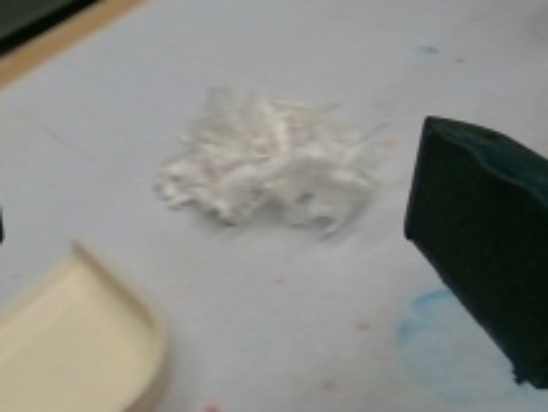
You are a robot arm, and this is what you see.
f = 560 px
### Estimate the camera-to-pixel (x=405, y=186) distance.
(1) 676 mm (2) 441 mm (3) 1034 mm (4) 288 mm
(4) 288 mm

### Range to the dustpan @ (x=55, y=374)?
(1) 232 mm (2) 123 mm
(1) 232 mm

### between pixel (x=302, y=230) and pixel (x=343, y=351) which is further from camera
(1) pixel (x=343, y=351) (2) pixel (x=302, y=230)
(2) pixel (x=302, y=230)

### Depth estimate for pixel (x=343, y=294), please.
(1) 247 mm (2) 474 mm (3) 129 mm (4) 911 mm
(1) 247 mm

